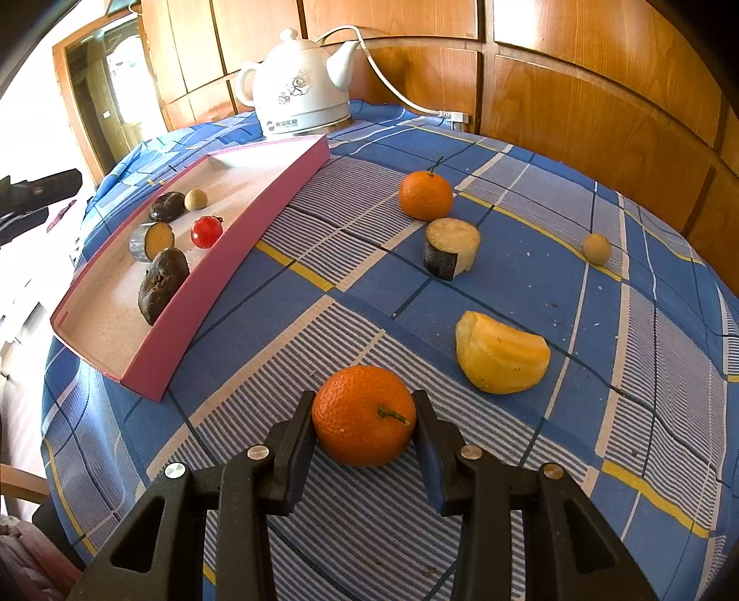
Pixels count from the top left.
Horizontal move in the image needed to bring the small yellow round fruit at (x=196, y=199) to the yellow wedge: right.
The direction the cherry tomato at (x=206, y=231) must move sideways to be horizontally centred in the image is right.
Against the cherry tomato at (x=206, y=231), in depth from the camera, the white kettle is farther.
